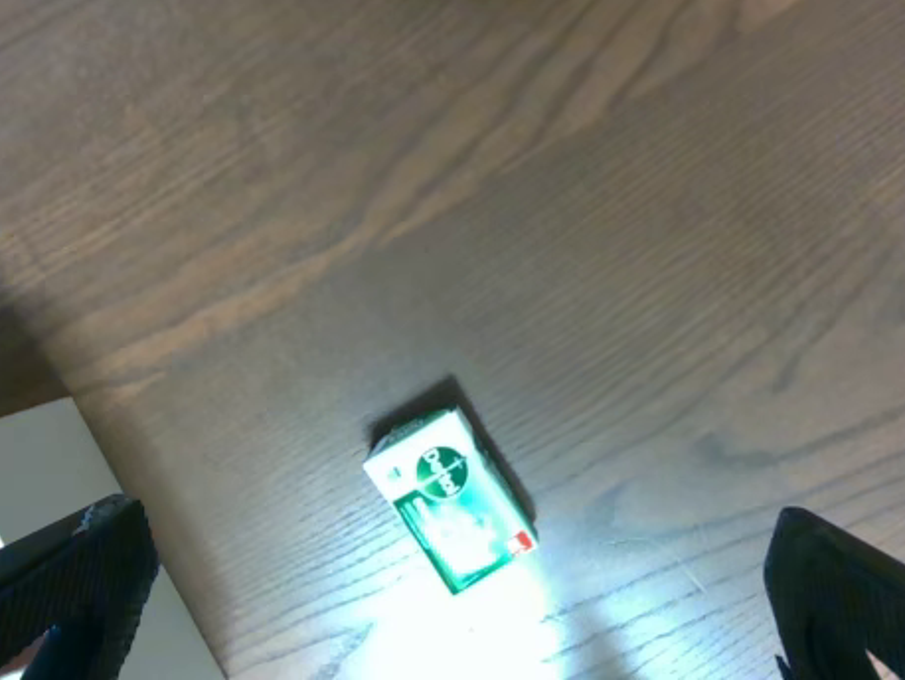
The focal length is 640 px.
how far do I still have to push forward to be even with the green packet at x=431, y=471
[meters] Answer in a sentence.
Along where the gripper points, the separation between its tips and the green packet at x=431, y=471 is 0.194m.

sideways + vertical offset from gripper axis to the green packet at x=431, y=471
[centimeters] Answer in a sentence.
To line the gripper up with the green packet at x=431, y=471 in its own frame, it should move 1.1cm left and 13.4cm down.

